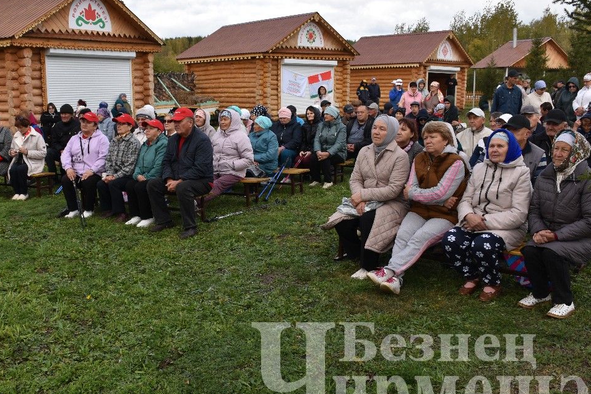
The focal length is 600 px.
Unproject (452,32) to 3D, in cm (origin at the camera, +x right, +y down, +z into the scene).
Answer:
(736, -772, 2854)

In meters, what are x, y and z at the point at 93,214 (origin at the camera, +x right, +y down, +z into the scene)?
(-2.94, 0.25, 8.57)

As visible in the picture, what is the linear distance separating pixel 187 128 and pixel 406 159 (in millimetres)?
3133

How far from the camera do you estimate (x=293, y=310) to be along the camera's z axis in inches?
196

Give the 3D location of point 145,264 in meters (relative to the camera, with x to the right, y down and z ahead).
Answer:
(-1.59, 0.72, 6.28)

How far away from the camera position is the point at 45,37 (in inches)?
582

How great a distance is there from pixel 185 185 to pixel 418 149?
2937 mm

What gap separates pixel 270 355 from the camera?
417cm

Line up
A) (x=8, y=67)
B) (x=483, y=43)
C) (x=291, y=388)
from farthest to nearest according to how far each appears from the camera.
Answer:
(x=483, y=43), (x=8, y=67), (x=291, y=388)

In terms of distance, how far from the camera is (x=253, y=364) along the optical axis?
4.08 metres

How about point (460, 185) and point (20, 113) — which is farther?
point (20, 113)

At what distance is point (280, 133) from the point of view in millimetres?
11011

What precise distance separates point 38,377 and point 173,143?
4.28 metres

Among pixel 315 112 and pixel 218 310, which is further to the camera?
pixel 315 112

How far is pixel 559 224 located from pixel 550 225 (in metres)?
0.07

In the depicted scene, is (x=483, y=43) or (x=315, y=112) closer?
(x=315, y=112)

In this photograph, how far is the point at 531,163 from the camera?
6.57m

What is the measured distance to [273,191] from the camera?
1010 cm

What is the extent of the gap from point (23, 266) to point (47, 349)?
2.14m

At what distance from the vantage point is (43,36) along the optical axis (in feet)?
48.3

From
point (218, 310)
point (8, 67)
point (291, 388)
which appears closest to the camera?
point (291, 388)

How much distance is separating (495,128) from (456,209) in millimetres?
3691

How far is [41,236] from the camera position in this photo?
7475 mm
